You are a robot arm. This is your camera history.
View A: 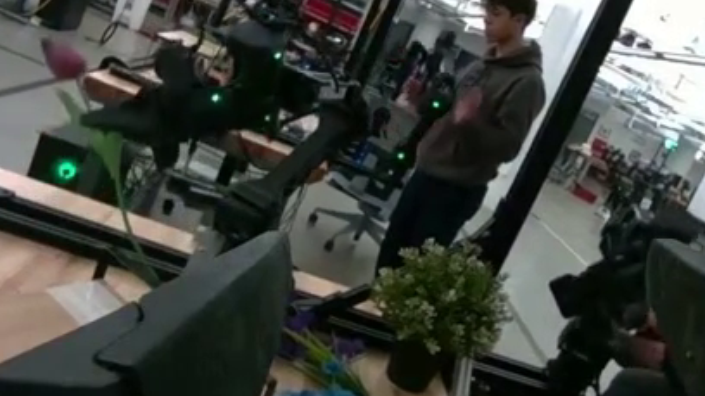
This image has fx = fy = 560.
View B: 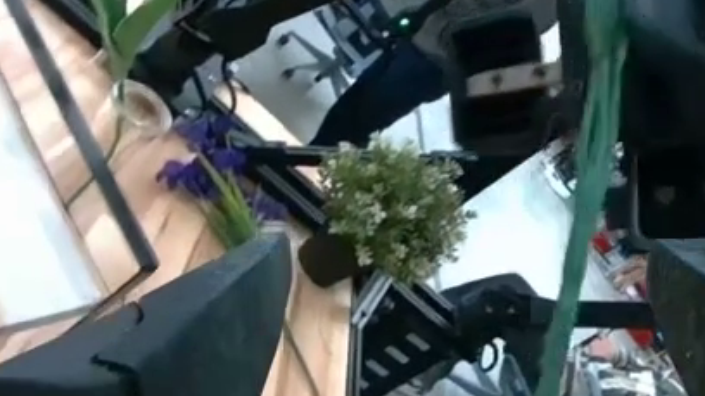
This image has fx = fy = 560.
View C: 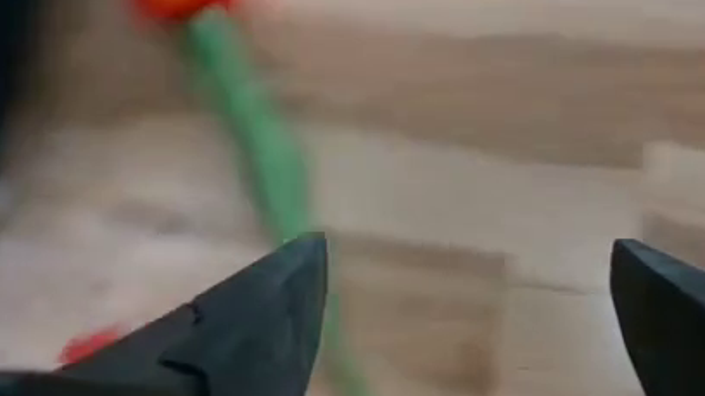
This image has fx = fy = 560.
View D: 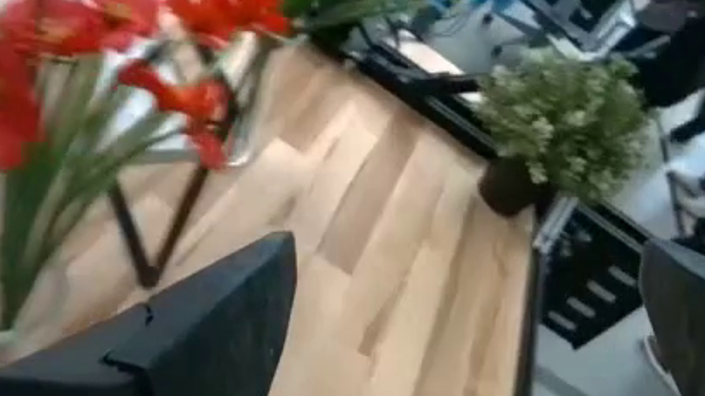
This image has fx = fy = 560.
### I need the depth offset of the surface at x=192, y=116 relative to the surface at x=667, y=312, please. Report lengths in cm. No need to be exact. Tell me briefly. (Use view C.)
The surface at x=192, y=116 is farther by 11 centimeters.

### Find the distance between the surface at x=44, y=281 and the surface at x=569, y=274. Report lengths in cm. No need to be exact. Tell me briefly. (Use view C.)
16 centimeters or so.

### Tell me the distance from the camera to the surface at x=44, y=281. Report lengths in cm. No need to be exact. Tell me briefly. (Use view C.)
Estimated at 19 centimeters.

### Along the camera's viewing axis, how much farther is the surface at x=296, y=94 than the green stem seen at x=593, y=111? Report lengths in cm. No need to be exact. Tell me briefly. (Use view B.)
Roughly 295 centimeters.

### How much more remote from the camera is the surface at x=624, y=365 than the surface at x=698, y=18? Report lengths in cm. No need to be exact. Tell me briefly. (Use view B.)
About 205 centimeters.

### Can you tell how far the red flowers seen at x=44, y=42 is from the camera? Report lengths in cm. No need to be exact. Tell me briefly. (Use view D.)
About 20 centimeters from the camera.

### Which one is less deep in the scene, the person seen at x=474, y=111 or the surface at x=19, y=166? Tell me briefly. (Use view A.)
Should be the person seen at x=474, y=111.

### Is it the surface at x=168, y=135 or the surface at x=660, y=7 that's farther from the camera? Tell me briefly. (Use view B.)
That's the surface at x=168, y=135.

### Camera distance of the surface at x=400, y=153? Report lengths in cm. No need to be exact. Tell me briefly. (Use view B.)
65 centimeters.

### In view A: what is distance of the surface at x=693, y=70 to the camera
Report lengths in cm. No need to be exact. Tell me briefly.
435 centimeters from the camera.

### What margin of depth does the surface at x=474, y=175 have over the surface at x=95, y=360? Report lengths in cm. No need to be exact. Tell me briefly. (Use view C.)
11 centimeters behind.

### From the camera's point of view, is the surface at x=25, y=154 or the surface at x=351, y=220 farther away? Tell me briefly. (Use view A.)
Looks like the surface at x=351, y=220.

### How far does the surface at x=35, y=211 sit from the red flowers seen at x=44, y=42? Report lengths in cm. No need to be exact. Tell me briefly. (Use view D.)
~7 centimeters

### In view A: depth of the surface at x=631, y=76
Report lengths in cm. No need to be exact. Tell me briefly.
Looks like 455 centimeters.

